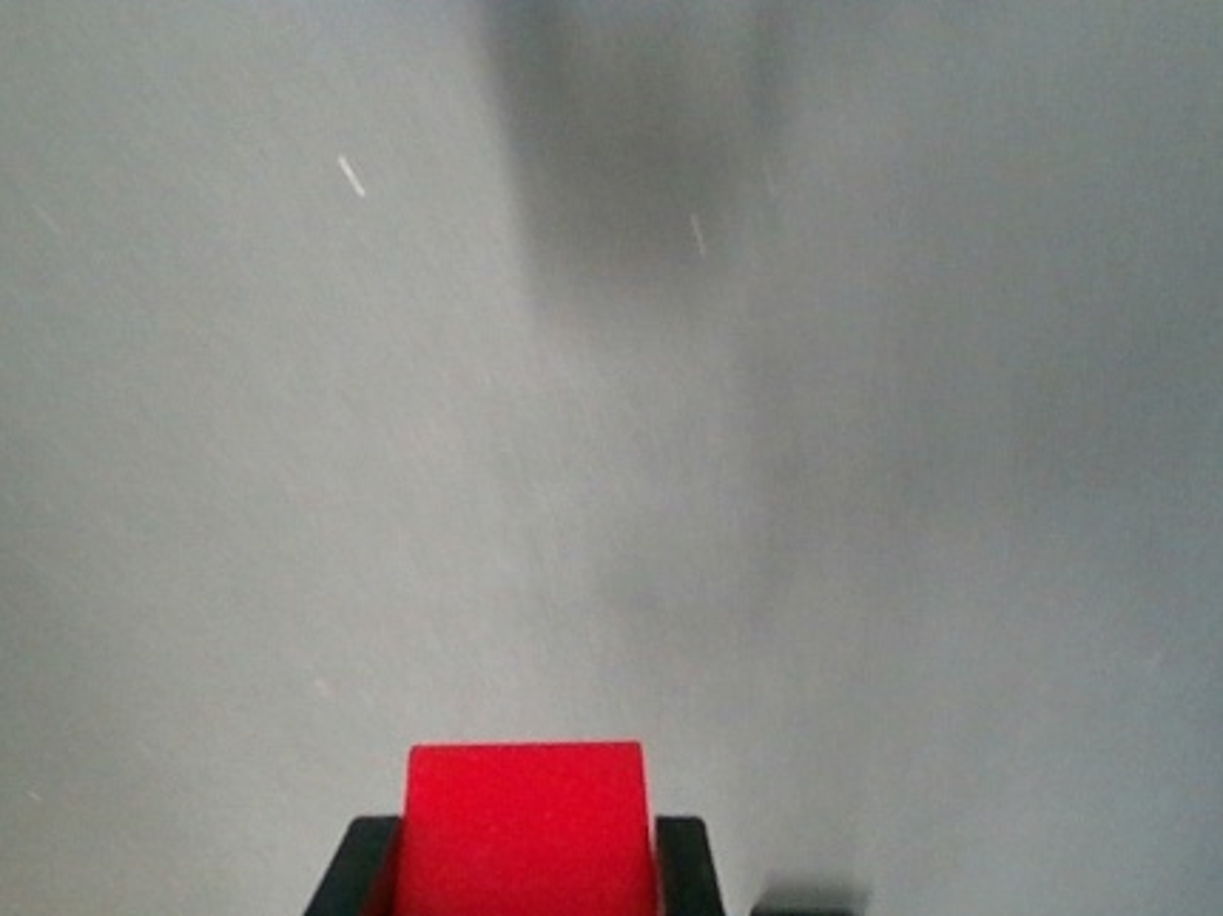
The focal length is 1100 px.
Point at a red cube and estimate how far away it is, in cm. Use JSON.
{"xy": [527, 871], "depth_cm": 14.2}
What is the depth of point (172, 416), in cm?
24.4
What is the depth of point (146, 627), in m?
0.281
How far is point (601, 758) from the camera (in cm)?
15.5
